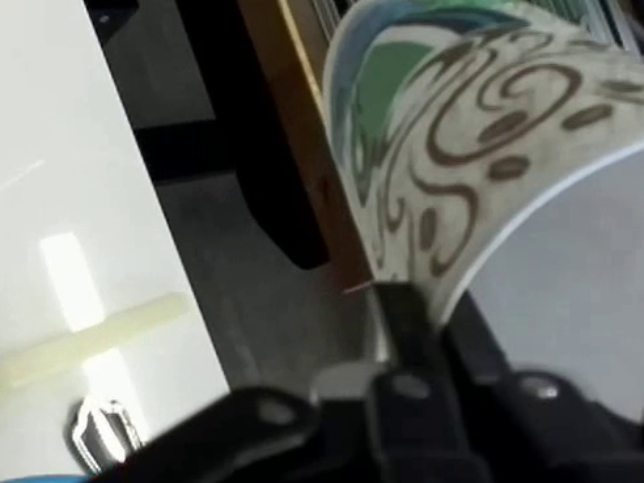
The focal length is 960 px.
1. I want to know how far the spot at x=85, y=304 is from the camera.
0.350 m
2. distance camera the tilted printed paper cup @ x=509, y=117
0.162 m
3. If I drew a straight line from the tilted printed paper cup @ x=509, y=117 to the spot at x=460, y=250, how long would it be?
0.026 m
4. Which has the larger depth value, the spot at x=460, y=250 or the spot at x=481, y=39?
the spot at x=481, y=39
